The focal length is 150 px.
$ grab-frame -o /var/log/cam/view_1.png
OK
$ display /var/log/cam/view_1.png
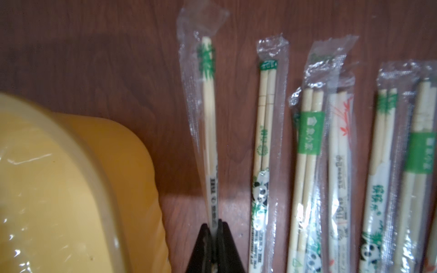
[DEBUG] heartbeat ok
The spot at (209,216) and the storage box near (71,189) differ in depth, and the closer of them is the spot at (209,216).
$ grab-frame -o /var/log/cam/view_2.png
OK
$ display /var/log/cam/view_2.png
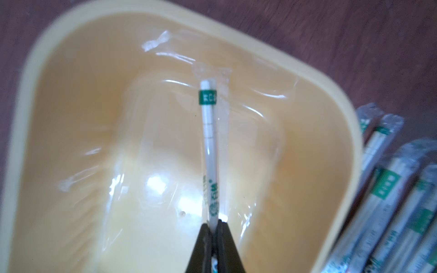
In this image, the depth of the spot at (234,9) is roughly 0.121 m.
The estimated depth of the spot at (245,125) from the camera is 0.136 m.
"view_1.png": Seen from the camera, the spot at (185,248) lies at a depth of 0.129 m.
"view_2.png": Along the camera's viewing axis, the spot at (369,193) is 0.157 m out.
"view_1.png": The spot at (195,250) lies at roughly 0.068 m from the camera.
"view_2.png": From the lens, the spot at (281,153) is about 0.143 m away.
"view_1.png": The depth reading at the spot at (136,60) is 0.110 m.
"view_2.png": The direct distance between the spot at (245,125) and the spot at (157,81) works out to 0.082 m.
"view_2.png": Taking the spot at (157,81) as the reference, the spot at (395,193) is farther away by 0.030 m.
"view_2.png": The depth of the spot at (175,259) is 0.151 m.
